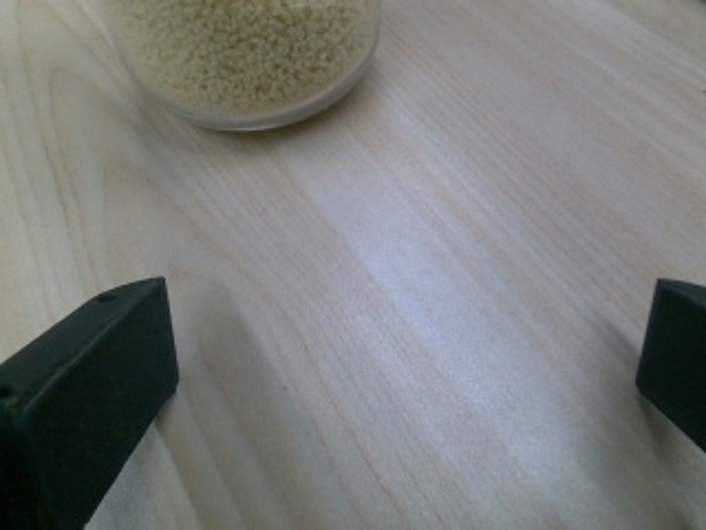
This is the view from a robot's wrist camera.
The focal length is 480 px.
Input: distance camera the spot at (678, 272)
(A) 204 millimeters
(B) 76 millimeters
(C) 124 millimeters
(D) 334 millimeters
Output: C
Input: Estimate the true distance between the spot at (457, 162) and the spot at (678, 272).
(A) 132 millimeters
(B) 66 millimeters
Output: B
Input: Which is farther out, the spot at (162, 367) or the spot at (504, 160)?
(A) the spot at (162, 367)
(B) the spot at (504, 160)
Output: B
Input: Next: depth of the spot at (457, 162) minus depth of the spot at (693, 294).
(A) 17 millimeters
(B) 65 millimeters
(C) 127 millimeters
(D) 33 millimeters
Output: B
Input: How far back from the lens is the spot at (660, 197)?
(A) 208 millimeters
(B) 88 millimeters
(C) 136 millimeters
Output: C
